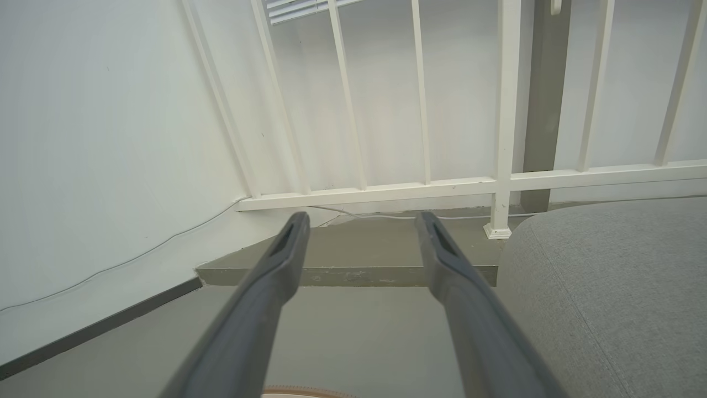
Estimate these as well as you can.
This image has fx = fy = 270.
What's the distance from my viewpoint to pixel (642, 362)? approx. 211mm
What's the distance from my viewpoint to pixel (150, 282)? approx. 876mm
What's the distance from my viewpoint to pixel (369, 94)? approx. 943mm
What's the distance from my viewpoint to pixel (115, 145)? approx. 730mm
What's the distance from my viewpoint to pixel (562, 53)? approx. 721mm
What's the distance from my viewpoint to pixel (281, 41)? approx. 902mm
